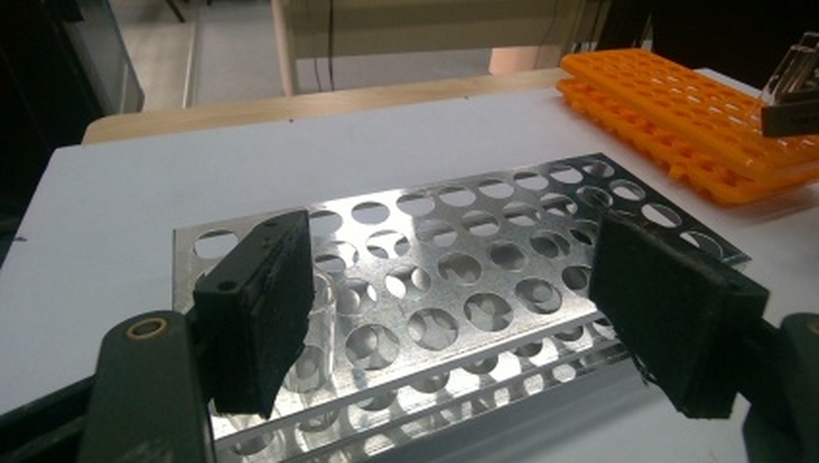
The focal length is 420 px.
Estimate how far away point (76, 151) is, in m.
0.36
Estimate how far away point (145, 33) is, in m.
2.66
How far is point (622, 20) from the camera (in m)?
1.35
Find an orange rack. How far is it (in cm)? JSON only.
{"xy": [678, 114], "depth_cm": 37.2}
